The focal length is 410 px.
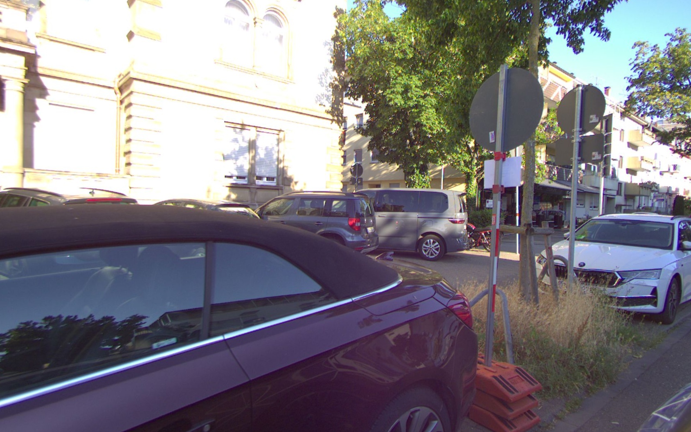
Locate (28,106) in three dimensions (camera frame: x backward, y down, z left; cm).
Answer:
(-1068, -280, 848)

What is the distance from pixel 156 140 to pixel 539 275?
1034cm

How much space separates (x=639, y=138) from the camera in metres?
44.7

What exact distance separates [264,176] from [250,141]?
1.30 m

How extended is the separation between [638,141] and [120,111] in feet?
173

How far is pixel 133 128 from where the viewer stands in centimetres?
1104

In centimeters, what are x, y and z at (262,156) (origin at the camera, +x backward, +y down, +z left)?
(-1394, -199, 287)

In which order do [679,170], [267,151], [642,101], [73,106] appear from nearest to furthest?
[73,106] < [267,151] < [642,101] < [679,170]

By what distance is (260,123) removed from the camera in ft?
44.6

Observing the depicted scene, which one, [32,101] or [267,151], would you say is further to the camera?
[267,151]

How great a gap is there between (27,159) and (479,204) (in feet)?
71.6

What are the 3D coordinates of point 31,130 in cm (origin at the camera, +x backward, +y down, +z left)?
(-1075, -221, 844)

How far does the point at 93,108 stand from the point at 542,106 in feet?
41.5

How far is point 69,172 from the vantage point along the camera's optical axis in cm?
1015

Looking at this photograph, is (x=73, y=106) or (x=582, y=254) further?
(x=73, y=106)

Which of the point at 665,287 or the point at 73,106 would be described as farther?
the point at 73,106

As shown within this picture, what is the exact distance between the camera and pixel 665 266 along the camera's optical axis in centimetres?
548

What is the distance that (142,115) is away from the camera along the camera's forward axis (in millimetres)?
11133

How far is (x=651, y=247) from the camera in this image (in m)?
5.98

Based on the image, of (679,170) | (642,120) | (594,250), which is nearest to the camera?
(594,250)

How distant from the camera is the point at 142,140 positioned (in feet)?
36.7

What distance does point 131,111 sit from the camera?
10905 millimetres

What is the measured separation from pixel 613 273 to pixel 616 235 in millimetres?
1896
